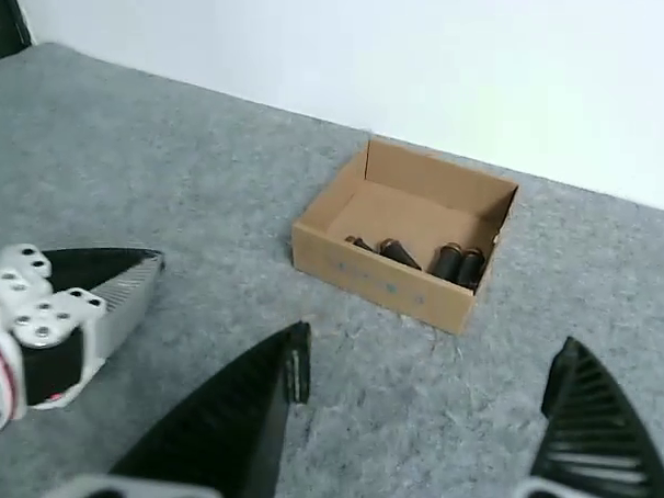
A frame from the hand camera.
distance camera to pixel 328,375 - 0.341 m
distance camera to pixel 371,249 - 0.409 m
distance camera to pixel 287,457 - 0.304 m
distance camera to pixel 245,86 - 0.620 m
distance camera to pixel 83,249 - 0.266 m
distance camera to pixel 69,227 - 0.437 m
